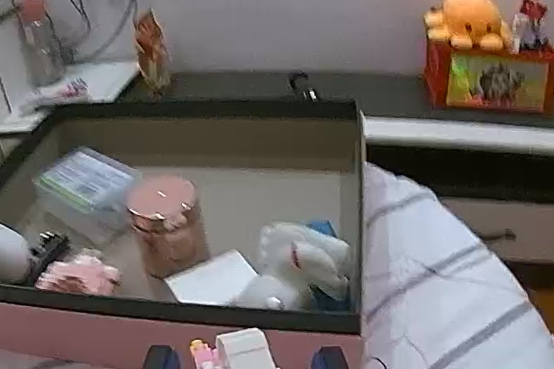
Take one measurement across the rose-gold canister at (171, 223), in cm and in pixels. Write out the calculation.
Real size ≈ 4.2 cm
Edges: (135, 231), (201, 218)
Size in the image = sqrt((201 - 135)^2 + (231 - 218)^2) = 67 px
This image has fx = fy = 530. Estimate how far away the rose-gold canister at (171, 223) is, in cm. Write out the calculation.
Depth = focal length * real size / size in the image = 530 * 4.2 / 67 = 33.2 cm
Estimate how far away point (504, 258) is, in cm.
119.3
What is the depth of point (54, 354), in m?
0.30
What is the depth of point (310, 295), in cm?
26.8
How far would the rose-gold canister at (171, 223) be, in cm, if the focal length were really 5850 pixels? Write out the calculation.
Depth = focal length * real size / size in the image = 5850 * 4.2 / 67 = 366.7 cm
